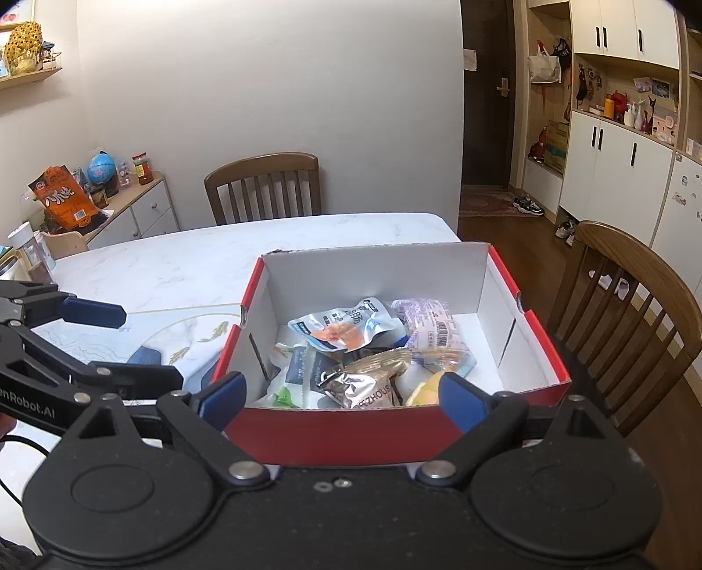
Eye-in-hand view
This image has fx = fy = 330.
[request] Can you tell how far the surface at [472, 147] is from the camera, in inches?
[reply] 102.5 in
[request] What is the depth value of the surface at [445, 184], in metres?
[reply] 1.301 m
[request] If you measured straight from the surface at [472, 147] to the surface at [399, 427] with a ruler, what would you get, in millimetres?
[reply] 3028 mm
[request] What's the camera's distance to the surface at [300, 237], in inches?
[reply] 25.1 in
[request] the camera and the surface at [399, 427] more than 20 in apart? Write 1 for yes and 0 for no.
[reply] 0
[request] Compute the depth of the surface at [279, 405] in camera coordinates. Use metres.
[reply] 0.274 m
